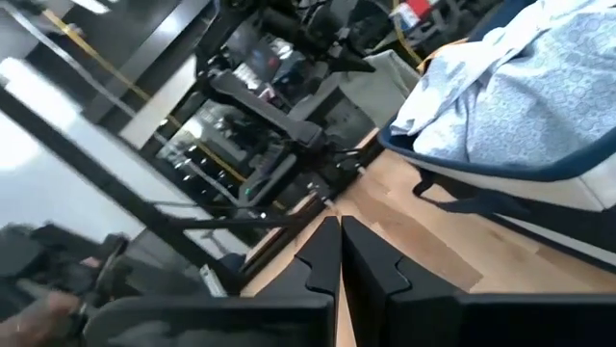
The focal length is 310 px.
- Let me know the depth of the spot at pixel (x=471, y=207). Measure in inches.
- The camera is 9.8 in from the spot at pixel (x=471, y=207).
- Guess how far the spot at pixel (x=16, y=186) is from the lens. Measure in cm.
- Its depth is about 264.4 cm.
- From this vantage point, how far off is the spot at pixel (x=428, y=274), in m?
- The spot at pixel (x=428, y=274) sits about 0.065 m away.
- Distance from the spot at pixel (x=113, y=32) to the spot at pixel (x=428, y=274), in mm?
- ~4126 mm
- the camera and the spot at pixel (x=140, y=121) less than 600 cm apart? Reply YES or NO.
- YES
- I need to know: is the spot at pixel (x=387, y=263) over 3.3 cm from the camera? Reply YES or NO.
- YES
